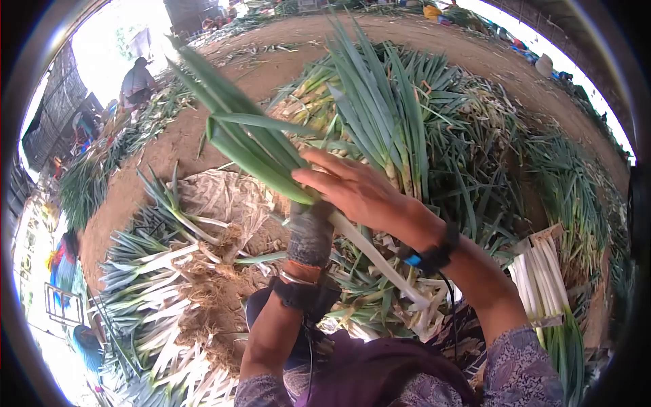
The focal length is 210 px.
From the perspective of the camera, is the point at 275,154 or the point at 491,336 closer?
the point at 491,336

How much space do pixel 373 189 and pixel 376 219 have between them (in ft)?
0.118

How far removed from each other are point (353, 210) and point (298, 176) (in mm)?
79

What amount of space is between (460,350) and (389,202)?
0.357 metres

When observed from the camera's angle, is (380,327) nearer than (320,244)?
No

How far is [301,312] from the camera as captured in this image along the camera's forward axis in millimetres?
287

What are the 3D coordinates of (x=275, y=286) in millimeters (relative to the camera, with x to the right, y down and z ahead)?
(-75, 106, 280)

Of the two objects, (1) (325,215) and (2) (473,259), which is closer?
(2) (473,259)

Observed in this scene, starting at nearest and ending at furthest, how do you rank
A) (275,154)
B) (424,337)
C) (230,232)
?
(275,154), (424,337), (230,232)

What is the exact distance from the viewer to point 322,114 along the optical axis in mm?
798

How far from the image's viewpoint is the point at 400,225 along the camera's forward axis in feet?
0.801

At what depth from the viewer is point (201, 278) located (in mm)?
749

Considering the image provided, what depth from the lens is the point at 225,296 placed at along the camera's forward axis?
761 mm

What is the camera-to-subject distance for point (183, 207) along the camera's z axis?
3.248 feet

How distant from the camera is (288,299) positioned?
269 millimetres

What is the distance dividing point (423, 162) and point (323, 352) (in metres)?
0.613

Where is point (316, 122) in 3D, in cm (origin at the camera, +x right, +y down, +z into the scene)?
(-4.3, -35.8, 78.3)

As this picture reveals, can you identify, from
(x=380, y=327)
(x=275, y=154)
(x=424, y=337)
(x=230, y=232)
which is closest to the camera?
(x=275, y=154)

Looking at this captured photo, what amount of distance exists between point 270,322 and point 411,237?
22.4cm

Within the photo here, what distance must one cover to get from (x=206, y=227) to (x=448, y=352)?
3.450ft

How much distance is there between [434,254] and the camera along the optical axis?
23.2 centimetres

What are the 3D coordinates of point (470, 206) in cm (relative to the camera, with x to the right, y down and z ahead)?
(54.0, -2.2, 65.4)

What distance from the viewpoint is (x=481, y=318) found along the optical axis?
20.5cm
